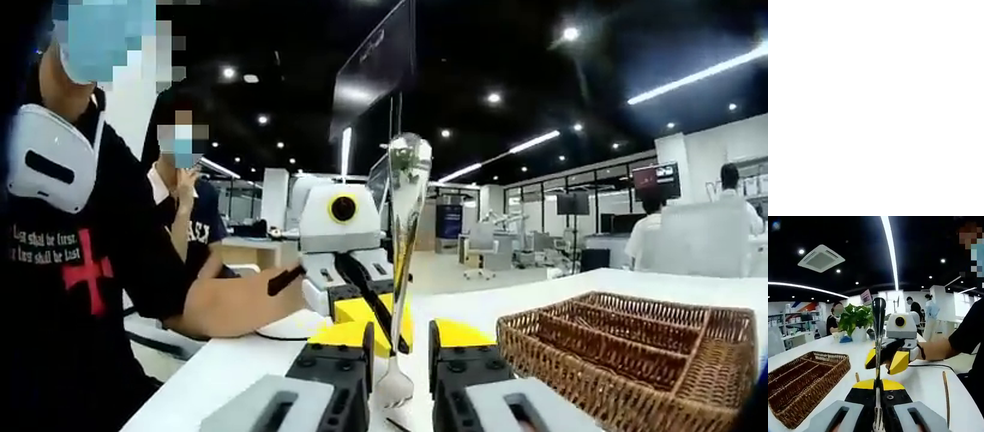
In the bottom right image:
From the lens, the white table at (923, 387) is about 18.7 centimetres away.
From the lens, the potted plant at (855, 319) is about 69.9 centimetres away.
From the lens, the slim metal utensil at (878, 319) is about 9.9 centimetres away.
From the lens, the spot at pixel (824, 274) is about 284.5 centimetres away.
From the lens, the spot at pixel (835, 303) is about 154.9 centimetres away.
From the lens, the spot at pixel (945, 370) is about 22.9 centimetres away.
